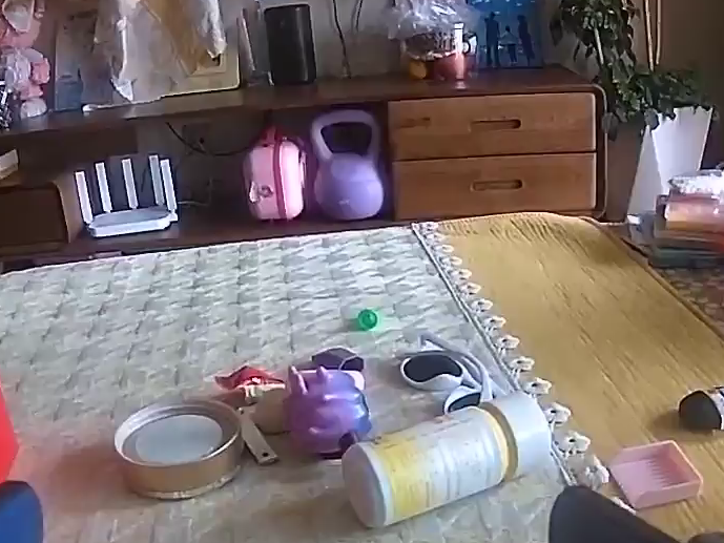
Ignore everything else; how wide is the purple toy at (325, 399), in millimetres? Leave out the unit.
46

